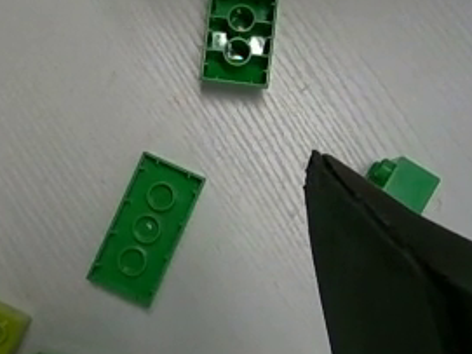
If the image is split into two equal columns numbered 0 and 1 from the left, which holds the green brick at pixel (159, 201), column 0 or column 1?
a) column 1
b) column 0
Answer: b)
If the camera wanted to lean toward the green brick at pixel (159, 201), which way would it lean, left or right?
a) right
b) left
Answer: b)
